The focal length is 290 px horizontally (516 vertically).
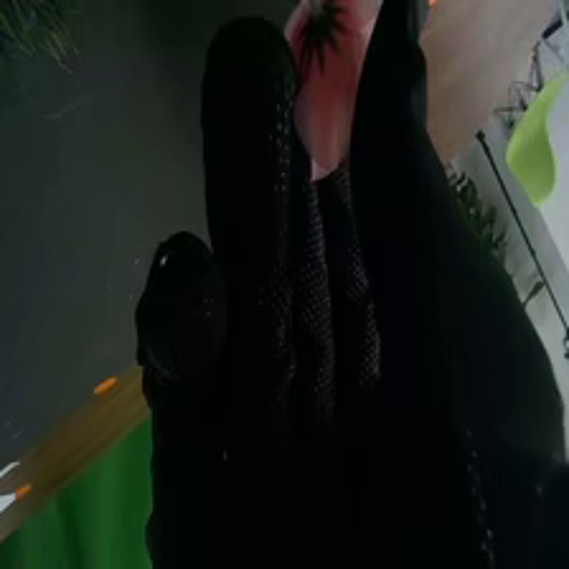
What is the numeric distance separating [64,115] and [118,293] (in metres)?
0.099

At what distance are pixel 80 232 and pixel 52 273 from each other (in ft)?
0.077

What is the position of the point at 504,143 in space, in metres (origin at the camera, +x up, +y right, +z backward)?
(0.648, 1.795, -2.355)

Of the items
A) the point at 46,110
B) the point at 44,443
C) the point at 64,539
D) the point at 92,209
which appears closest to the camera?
the point at 46,110

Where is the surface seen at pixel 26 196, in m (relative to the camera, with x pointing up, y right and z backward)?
(0.021, -0.114, -0.124)

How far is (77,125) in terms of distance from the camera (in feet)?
0.383

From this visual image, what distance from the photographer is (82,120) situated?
0.117m

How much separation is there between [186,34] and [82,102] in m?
0.044

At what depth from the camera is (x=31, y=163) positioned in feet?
0.384

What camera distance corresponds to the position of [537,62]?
83.98 inches

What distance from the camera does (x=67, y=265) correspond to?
0.160 meters

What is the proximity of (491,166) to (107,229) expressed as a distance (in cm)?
294.7

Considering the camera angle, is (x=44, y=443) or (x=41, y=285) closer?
(x=41, y=285)

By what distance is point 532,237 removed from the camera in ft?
7.702

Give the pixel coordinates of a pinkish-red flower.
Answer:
(328, 113)

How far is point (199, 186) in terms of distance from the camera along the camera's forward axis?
0.594 ft

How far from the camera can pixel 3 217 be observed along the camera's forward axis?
12.4 cm

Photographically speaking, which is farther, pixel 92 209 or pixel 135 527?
pixel 135 527
